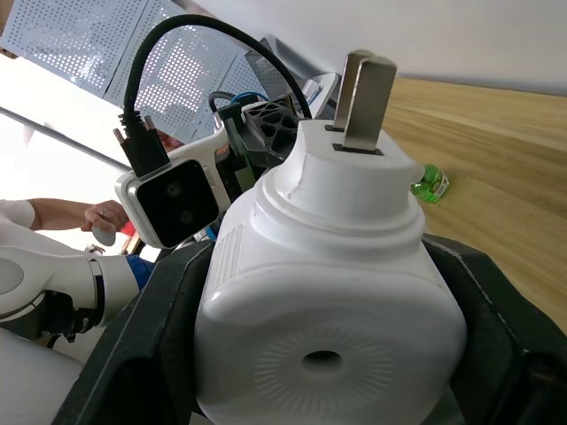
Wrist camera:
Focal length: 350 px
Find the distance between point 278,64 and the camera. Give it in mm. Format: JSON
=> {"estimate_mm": 222}
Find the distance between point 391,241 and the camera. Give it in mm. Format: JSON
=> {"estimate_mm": 67}
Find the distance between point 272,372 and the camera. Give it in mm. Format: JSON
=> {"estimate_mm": 73}
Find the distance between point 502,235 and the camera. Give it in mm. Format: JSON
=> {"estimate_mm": 375}
